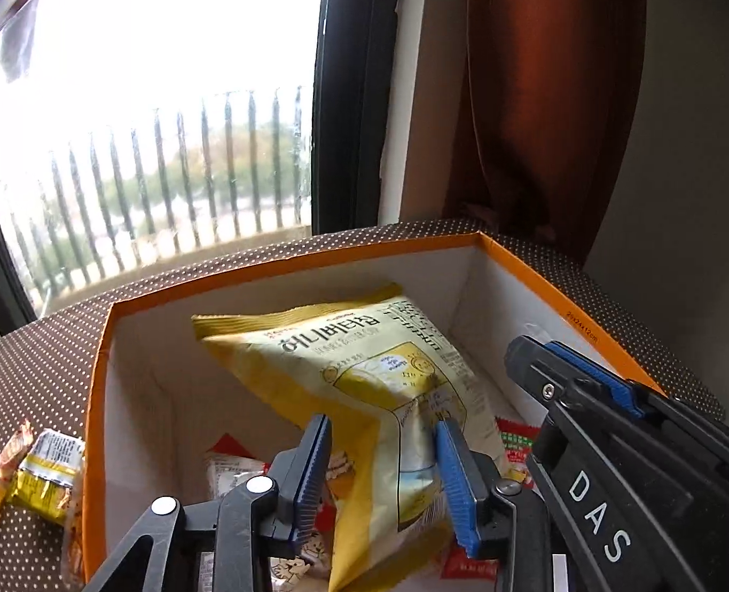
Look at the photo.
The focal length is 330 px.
[request] Tell me which of the spot at pixel [549, 142] and the spot at pixel [456, 213] is more distant from the lens.
[reply] the spot at pixel [456, 213]
[request] Next: the spot at pixel [296, 185] or the spot at pixel [499, 259], which is closer to the camera?
[reply] the spot at pixel [499, 259]
[request] Please report the distance between the lens and the spot at pixel [268, 190]. Report lengths in inches. Round it.
[reply] 23 inches
[request] is the camera less than 10 inches away from the spot at pixel [455, 180]
[reply] no
[request] what depth is the spot at pixel [218, 190] at
Report lengths in inches. Round it.
[reply] 21 inches
